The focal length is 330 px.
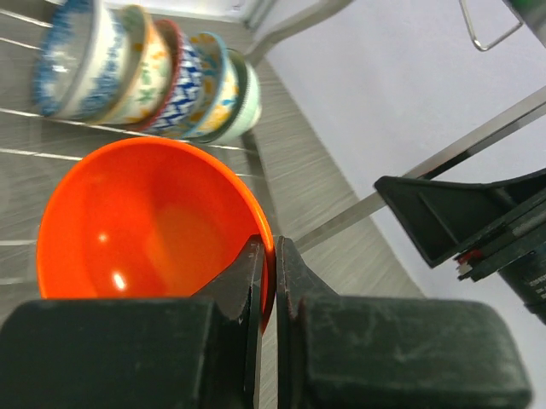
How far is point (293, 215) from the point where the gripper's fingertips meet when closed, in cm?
35.5

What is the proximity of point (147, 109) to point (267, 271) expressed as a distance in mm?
248

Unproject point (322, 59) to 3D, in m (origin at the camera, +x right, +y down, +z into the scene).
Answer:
(0.098, -0.289, 0.656)

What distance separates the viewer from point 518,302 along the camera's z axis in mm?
576

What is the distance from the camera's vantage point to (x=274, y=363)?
371 millimetres

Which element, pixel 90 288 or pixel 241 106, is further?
pixel 241 106

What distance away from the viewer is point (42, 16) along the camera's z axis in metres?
0.393

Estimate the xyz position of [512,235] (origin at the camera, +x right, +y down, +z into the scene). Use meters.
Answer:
(0.151, 0.019, 0.209)

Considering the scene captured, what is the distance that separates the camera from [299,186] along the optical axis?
1.775 feet

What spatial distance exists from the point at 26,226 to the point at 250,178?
27.2 centimetres

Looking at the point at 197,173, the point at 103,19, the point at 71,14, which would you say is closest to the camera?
the point at 197,173

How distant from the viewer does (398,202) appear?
0.835 ft

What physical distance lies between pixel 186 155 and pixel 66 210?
0.061 metres

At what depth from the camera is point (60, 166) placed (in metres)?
0.335

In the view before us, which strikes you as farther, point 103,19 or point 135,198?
point 103,19

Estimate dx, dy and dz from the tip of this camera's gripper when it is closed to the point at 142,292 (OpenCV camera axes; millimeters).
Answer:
(-65, 28, 21)

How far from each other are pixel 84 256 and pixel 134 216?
0.030 metres

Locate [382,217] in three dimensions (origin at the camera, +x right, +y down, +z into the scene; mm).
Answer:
(222, 24, 679)

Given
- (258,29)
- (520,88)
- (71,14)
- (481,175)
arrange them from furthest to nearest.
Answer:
1. (258,29)
2. (481,175)
3. (520,88)
4. (71,14)

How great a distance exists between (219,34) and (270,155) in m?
0.258

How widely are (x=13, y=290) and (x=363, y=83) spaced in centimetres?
59.8

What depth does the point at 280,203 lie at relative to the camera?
49.8 cm

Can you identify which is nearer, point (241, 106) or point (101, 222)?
point (101, 222)

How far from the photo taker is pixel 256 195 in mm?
475

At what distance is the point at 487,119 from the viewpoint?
517mm

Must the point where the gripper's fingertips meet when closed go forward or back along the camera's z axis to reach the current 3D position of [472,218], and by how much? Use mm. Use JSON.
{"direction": "forward", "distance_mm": 73}

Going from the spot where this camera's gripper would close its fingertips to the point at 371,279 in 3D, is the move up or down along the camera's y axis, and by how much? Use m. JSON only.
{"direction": "down", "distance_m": 0.103}
